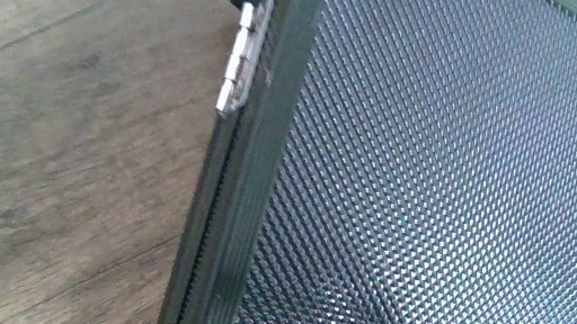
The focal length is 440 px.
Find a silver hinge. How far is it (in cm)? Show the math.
Pixel: (254, 23)
Endpoints: (227, 113), (258, 5)
Size in pixels = sqrt((258 - 227)^2 + (113 - 5)^2) = 112 px
Physical size: about 3.1 cm
Distance = focal length * physical size / size in pixels = 440 * 3.1 / 112 = 12.2 cm
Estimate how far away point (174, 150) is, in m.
0.146
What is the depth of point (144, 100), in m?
0.142
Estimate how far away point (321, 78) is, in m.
0.096
